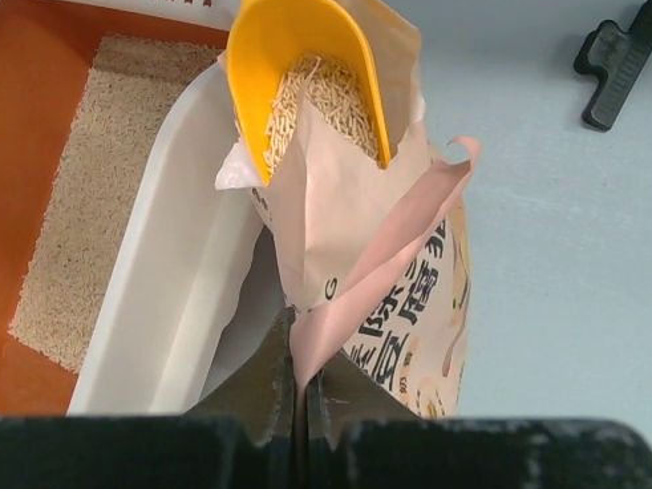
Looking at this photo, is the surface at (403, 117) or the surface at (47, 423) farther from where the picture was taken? surface at (403, 117)
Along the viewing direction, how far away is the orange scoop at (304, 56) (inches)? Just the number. 7.5
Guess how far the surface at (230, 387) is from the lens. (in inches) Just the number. 3.5
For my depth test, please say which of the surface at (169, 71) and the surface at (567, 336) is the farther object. surface at (169, 71)
